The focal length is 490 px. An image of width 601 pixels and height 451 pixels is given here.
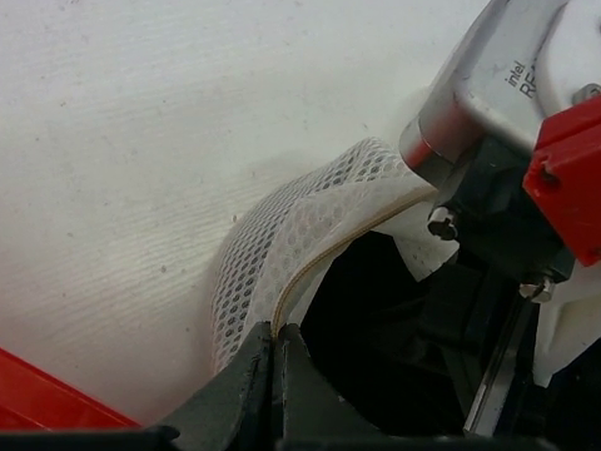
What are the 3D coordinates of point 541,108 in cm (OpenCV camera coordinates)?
(4.2, -2.0, 8.5)

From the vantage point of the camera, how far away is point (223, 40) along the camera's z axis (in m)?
0.276

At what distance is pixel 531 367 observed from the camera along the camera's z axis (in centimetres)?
11.3

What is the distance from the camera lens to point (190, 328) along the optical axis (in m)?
0.232

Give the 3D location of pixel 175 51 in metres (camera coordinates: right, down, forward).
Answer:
(-0.066, -0.092, 0.264)

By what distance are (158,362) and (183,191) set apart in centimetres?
8.4

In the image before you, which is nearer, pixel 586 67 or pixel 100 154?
pixel 586 67

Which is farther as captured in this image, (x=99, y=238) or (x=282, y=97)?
(x=282, y=97)

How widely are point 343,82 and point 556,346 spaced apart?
225mm

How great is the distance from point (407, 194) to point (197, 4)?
181mm

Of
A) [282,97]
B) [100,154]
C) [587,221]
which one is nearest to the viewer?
[587,221]

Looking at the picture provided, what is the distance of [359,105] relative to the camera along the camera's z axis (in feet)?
0.984

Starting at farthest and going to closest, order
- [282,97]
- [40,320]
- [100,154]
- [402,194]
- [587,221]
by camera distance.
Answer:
[282,97]
[100,154]
[40,320]
[402,194]
[587,221]

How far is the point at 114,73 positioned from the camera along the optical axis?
9.79 inches

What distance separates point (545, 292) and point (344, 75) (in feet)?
0.768

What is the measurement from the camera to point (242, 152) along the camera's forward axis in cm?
26.4

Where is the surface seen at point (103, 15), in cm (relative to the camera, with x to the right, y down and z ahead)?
(-10.0, -10.6, 25.4)

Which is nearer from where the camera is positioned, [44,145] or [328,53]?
[44,145]

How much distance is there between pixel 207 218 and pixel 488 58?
0.599 ft

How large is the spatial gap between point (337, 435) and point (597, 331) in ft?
0.215

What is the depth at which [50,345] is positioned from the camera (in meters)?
0.209

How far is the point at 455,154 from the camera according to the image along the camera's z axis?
94mm

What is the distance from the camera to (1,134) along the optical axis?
22.3cm
